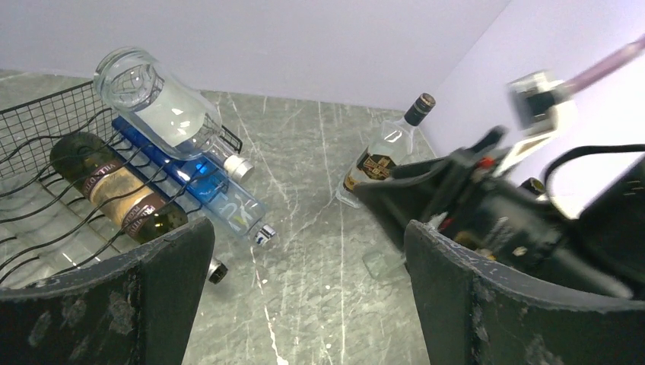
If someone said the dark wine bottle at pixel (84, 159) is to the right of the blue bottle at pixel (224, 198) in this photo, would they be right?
No.

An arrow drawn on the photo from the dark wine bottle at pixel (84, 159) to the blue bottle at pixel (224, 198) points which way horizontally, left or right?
Right.

